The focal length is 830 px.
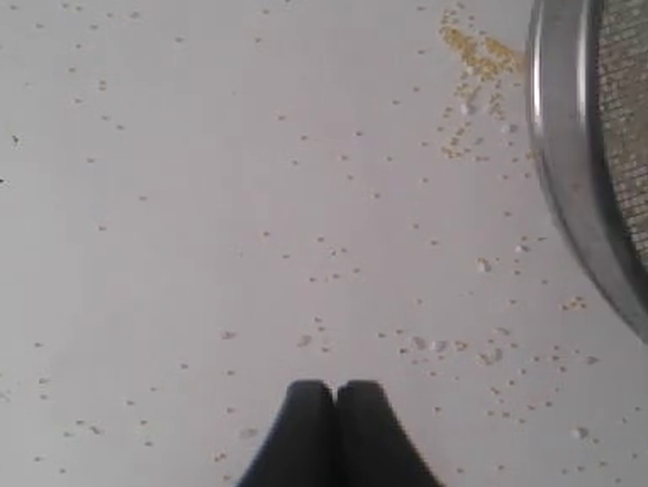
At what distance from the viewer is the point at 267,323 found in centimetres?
31.5

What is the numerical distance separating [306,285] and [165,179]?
66mm

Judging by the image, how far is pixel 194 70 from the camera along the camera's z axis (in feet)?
1.019

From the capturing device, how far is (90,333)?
0.311 meters

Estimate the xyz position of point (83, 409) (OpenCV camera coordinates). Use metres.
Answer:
(-0.089, 0.061, 0.312)

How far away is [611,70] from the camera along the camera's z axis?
320 mm

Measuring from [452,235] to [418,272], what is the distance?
0.063 ft

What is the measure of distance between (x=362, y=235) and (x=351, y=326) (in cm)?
3.5

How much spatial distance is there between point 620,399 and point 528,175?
93mm

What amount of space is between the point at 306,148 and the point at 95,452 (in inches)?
5.40

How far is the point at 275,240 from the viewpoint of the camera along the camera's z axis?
0.314 m

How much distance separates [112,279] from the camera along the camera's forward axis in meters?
0.311

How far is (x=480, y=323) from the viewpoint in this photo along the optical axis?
32.0 centimetres

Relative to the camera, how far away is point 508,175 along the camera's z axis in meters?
0.319

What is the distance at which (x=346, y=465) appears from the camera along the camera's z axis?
0.308 ft

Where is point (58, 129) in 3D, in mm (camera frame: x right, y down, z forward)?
(-98, -42, 308)

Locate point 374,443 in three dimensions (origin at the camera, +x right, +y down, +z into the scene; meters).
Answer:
(0.006, 0.023, 0.096)

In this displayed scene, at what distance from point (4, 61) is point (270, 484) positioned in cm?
26.2
